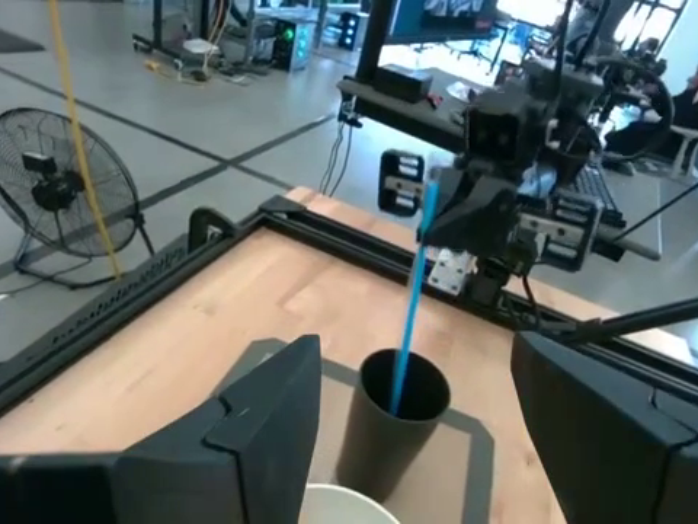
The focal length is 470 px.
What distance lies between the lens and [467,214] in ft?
1.088

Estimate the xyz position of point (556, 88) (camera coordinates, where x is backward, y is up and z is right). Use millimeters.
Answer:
(-370, 140, 166)

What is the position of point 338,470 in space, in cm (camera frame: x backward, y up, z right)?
(-43.4, -19.3, -1.0)

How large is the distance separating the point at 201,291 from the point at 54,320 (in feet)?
4.311

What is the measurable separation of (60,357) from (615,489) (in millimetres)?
512

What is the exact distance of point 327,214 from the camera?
2.742 ft

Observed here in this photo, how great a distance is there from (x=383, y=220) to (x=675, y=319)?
48.4cm

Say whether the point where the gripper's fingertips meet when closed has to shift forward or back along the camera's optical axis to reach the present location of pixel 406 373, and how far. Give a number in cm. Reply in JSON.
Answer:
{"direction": "forward", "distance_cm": 29.7}

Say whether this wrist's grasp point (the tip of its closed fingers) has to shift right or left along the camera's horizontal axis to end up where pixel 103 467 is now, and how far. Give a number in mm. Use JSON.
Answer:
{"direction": "left", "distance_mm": 34}

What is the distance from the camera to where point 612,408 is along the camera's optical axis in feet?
0.221

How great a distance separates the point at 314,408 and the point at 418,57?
1.188 m

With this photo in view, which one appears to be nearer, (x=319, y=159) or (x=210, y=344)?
(x=210, y=344)

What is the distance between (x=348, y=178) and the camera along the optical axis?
3105 mm

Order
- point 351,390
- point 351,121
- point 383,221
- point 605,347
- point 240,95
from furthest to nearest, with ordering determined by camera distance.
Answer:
point 240,95 > point 351,121 > point 383,221 > point 605,347 > point 351,390

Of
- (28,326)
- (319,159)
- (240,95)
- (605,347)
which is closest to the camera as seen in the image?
(605,347)

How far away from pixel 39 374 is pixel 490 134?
1.490 feet

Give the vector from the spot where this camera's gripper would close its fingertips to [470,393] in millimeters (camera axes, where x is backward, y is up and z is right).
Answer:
(-455, -140, 133)

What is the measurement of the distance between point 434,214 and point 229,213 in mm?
2270

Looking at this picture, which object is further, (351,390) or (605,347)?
(605,347)

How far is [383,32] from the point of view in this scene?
0.967 metres

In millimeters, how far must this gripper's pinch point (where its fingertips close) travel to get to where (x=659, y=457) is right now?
57

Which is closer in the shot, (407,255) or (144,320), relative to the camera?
(144,320)

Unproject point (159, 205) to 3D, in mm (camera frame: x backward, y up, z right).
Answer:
(-2405, 281, -949)

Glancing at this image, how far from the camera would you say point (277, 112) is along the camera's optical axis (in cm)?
397.7

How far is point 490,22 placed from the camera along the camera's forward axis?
138.5 cm

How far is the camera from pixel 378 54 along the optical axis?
1.009 metres

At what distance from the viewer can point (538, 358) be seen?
91 mm
